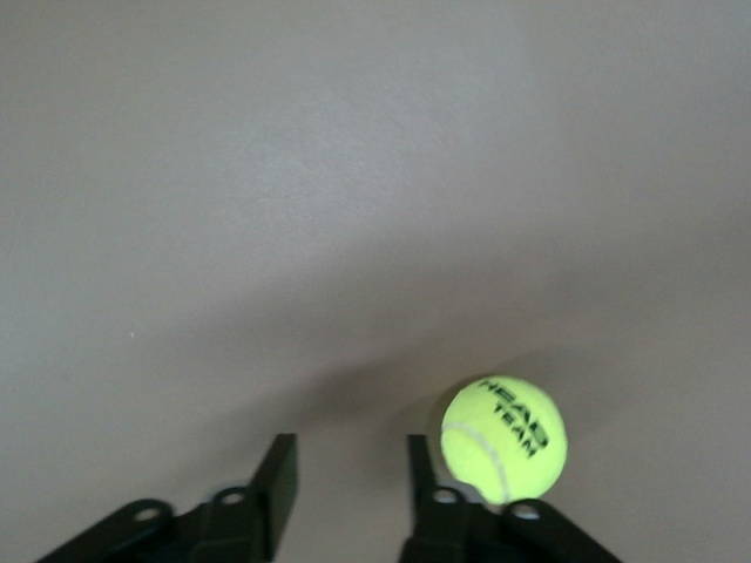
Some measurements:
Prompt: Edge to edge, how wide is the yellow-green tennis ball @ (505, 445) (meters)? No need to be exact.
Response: 0.06m

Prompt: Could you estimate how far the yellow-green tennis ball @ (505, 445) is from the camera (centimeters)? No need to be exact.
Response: 22cm

